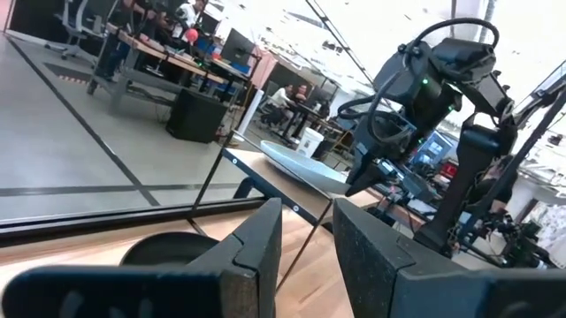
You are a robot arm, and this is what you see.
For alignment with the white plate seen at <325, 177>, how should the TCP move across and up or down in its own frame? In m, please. Right by 0.051 meters, down by 0.122 meters.
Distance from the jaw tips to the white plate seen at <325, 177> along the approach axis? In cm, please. Approximately 31.7 centimeters.
